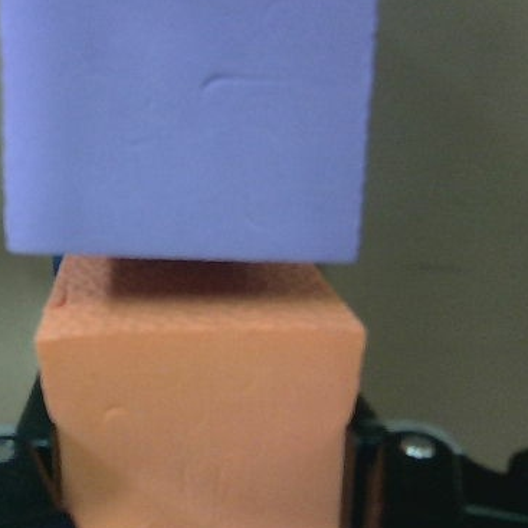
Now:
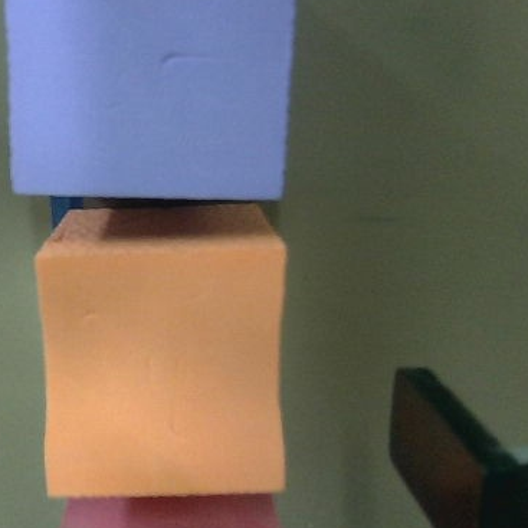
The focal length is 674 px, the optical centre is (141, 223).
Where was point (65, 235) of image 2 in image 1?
[69, 293]
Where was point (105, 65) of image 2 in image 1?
[129, 89]
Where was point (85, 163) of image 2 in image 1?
[101, 214]
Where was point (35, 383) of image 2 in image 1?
hidden
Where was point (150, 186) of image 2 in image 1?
[184, 244]
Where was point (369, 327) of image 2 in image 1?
[423, 390]
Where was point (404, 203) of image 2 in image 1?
[469, 246]
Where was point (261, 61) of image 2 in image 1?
[331, 85]
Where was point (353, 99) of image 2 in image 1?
[410, 125]
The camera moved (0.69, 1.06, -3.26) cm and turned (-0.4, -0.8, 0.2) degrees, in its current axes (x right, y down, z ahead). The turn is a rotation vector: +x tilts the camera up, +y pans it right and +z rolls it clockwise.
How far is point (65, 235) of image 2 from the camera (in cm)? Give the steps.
In image 1: (69, 293)
Lens distortion: small
Corrected for the turn = (69, 293) rotated by (0.4, 0.8, -0.2) degrees = (79, 288)
Disparity in y = 288 − 235 = 53 px
Pixels from centre = 288 − 223 = 65 px
Depth = (focal length × move down − pixels from centre × move ahead) / disparity = (674 × 1.06 − 65 × (-3.26)) / 53 = (714.44 − (-211.9)) / 53 = 926.34 / 53 = 17.5 cm
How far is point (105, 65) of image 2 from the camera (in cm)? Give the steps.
In image 1: (129, 89)
Lens distortion: small
Corrected for the turn = (129, 89) rotated by (0.4, 0.8, -0.2) degrees = (138, 84)
Disparity in x = 138 − 105 = 33 px
Pixels from centre = 138 − 141 = -3 px
Depth = (focal length × move right − pixels from centre × move ahead) / disparity = (674 × 0.69 − (-3) × (-3.26)) / 33 = (465.06 − 9.78) / 33 = 455.28 / 33 = 13.8 cm
